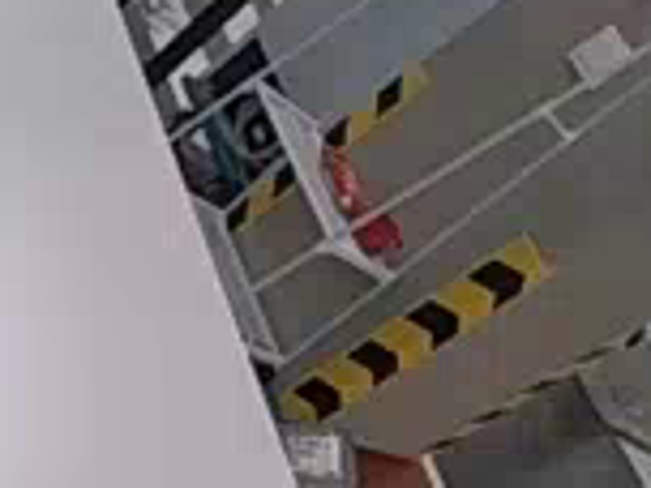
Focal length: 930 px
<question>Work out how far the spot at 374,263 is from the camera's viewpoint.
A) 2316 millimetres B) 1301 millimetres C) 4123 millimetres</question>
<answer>A</answer>
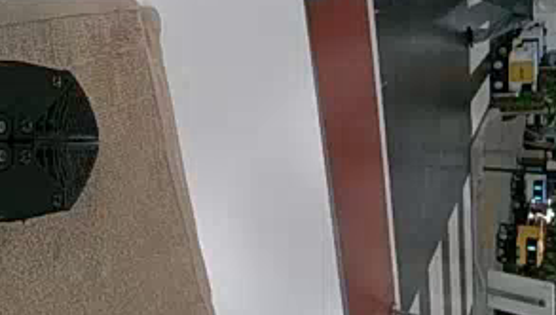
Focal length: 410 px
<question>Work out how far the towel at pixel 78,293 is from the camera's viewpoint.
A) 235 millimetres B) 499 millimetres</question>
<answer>A</answer>
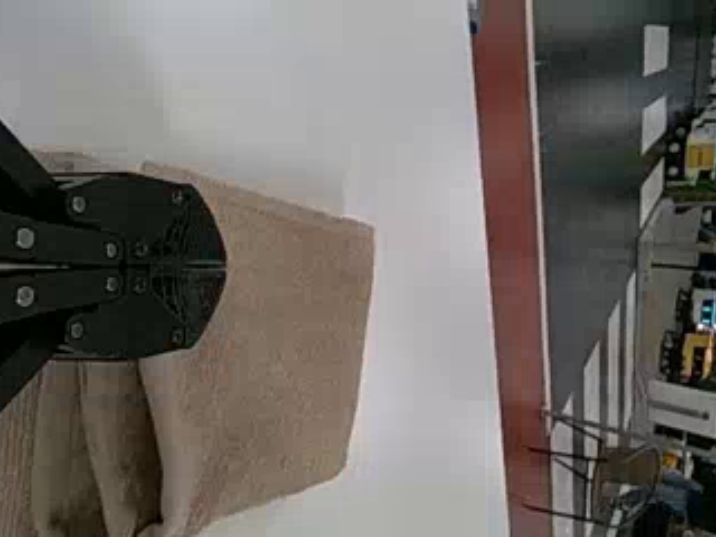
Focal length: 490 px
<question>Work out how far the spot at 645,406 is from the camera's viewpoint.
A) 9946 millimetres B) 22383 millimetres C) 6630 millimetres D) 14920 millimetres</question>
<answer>C</answer>
